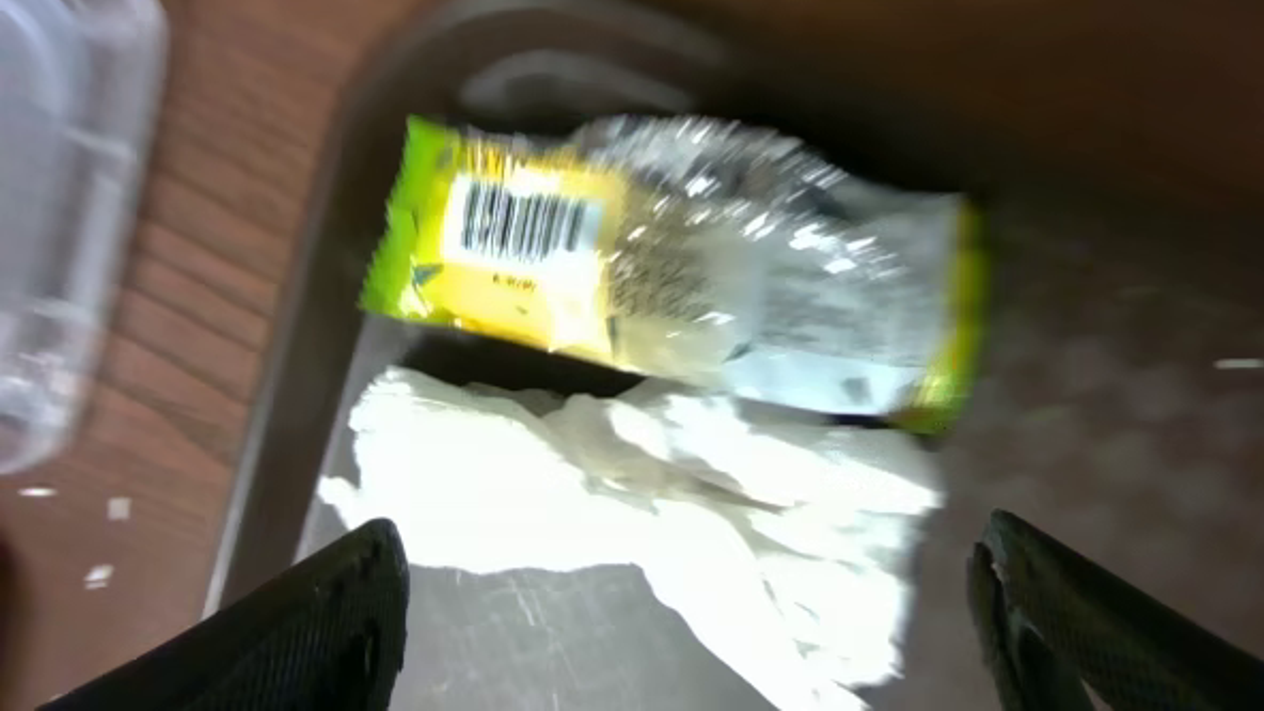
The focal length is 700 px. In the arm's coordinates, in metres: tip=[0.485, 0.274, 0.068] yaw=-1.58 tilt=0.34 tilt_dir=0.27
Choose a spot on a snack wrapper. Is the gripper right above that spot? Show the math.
Snack wrapper: pixel (662, 248)
Spot straight below the gripper: (700, 469)
Gap right in the image ≈ -0.007 m
Gap up in the image ≈ 0.045 m
Image right, in the arm's axes = (cos(yaw), sin(yaw)) = (cos(-1.58), sin(-1.58)) = (-0.009, -1.000)
Image up, in the arm's axes = (-sin(yaw), cos(yaw)) = (1.000, -0.009)
Move = gap right × image right + gap up × image up = -0.007 × (-0.009, -1.000) + 0.045 × (1.000, -0.009) = (0.045, 0.007) m
New position = tip + move = (0.485, 0.274) + (0.045, 0.007) = (0.530, 0.281) m
Length of the move = √(0.045² + 0.007²) = 0.046 m
Lined up (within 0.02 m)? 0.046 ≥ 0.02, so no
